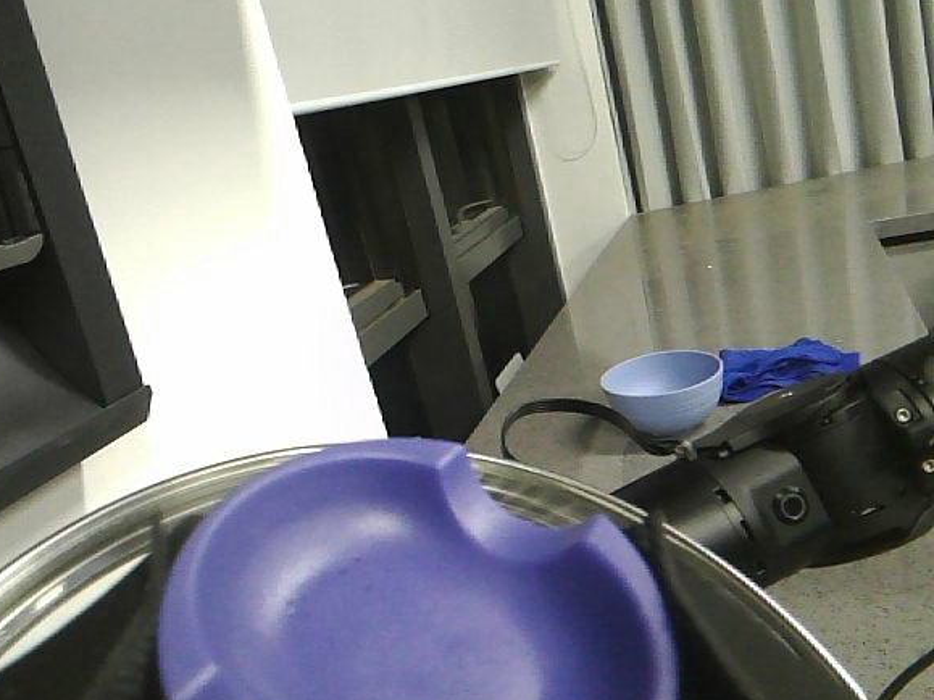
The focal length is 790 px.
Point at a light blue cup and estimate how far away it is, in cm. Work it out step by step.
Pixel: (670, 395)
Opposite edges: (605, 392), (720, 392)
Span in pixels = 720 - 605 = 115 px
Real span ~ 13.0 cm
Distance from the camera = focal length * real span / span in pixels = 790 * 13.0 / 115 = 89.3 cm
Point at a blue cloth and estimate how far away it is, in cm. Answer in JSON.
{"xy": [752, 371], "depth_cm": 103.5}
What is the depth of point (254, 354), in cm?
71.4
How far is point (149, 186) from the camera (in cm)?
61.7
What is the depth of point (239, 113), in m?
0.735
